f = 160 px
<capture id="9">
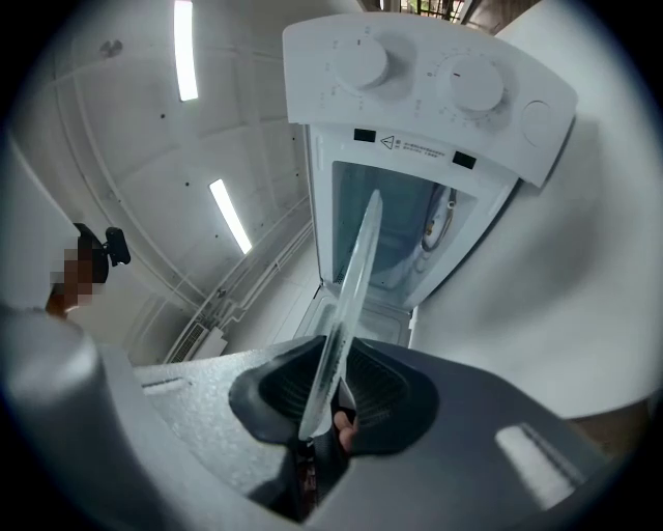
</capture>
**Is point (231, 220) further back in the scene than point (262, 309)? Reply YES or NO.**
NO

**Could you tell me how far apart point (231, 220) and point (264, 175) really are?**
Between point (231, 220) and point (264, 175), the distance is 181 cm.

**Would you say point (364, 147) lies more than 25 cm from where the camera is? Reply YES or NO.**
NO

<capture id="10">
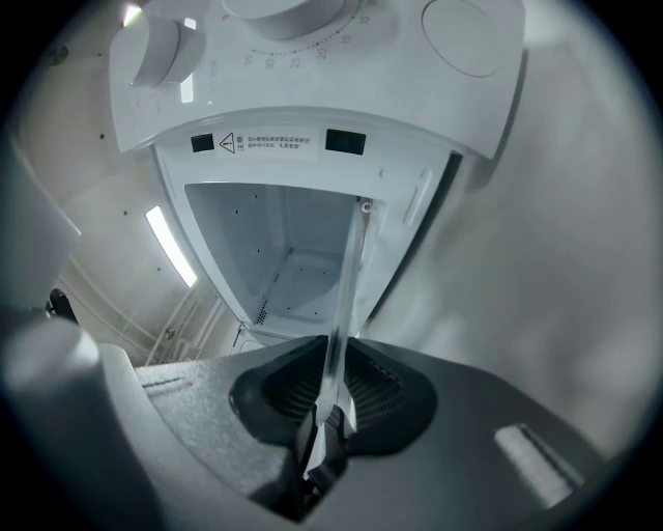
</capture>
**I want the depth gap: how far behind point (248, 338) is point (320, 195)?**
From the camera, point (320, 195) is more distant than point (248, 338) by 8 cm.

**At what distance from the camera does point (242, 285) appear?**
The distance between the lens and point (242, 285) is 24 cm.

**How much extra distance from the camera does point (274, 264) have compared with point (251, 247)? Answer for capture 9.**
Taking point (251, 247) as the reference, point (274, 264) is farther away by 65 cm.

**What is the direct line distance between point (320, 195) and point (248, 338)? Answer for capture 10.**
The 3D distance between point (320, 195) and point (248, 338) comes to 35 cm.

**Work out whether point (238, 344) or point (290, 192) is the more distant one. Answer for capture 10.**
Of point (238, 344) and point (290, 192), the more remote from the camera is point (290, 192).

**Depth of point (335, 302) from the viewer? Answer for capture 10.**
Seen from the camera, point (335, 302) lies at a depth of 37 cm.

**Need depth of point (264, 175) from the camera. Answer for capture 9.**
Seen from the camera, point (264, 175) lies at a depth of 295 cm.

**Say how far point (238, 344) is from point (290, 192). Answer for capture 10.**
The straight-line distance between point (238, 344) and point (290, 192) is 34 cm.

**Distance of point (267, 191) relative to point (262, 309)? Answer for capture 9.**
As the crow flies, point (262, 309) to point (267, 191) is 259 cm.

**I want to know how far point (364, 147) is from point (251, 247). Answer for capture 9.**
The straight-line distance between point (364, 147) and point (251, 247) is 252 cm.

